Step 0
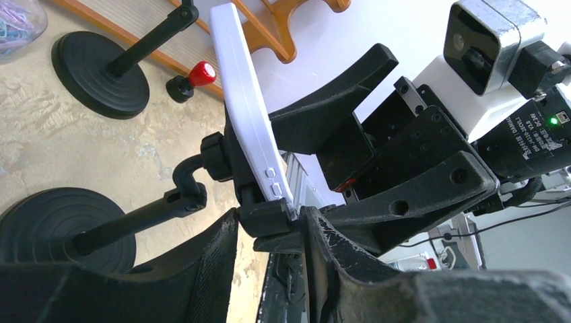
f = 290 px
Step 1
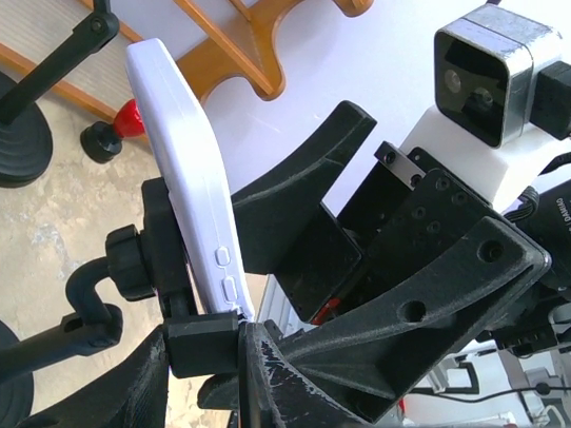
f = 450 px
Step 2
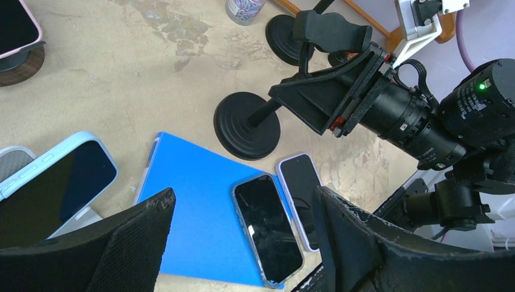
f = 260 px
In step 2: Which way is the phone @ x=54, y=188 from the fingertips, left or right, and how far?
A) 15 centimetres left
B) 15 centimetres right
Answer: A
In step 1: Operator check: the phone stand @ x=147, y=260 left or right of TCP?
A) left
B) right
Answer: A
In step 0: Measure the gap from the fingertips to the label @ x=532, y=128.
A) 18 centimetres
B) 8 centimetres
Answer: A
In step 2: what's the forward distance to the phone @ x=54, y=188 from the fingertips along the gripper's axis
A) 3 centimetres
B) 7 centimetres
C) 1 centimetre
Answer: A
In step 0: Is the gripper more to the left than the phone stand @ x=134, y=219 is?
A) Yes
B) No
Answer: B
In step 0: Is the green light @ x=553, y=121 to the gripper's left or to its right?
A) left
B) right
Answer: B
